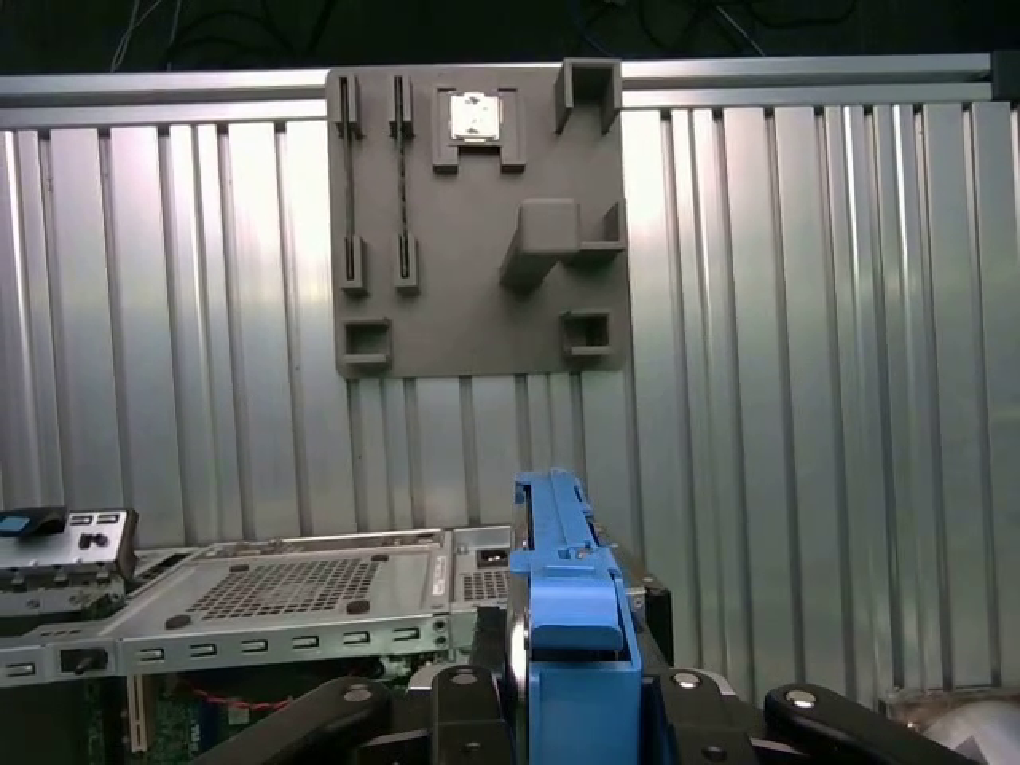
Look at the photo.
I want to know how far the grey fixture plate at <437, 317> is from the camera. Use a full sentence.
Relative to the camera, the grey fixture plate at <437, 317> sits at a depth of 44.3 centimeters.
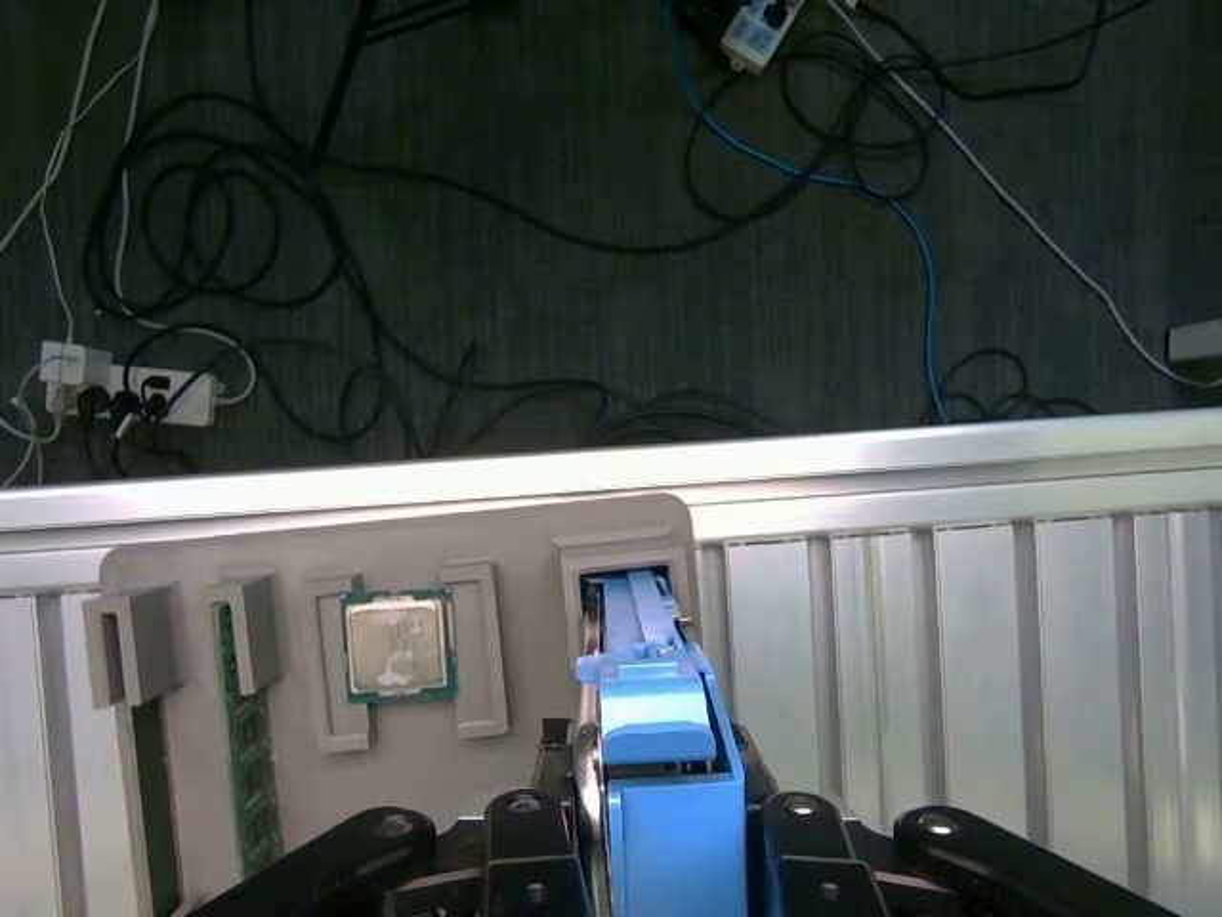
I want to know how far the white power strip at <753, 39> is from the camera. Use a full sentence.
Relative to the camera, the white power strip at <753, 39> sits at a depth of 108.3 centimeters.
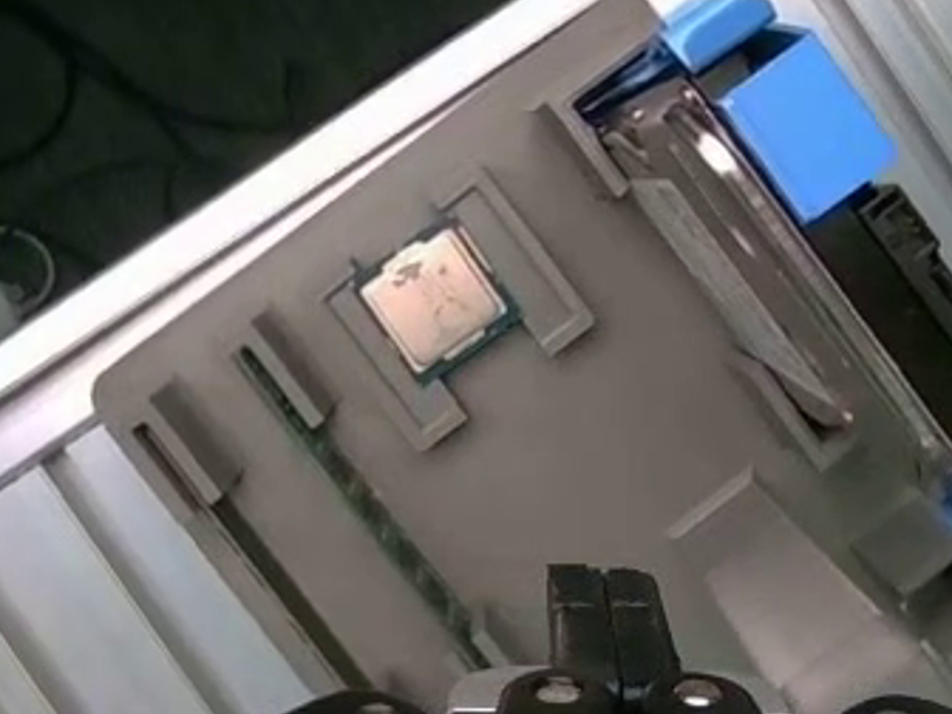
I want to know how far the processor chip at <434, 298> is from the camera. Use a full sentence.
Relative to the camera, the processor chip at <434, 298> sits at a depth of 32.6 centimeters.
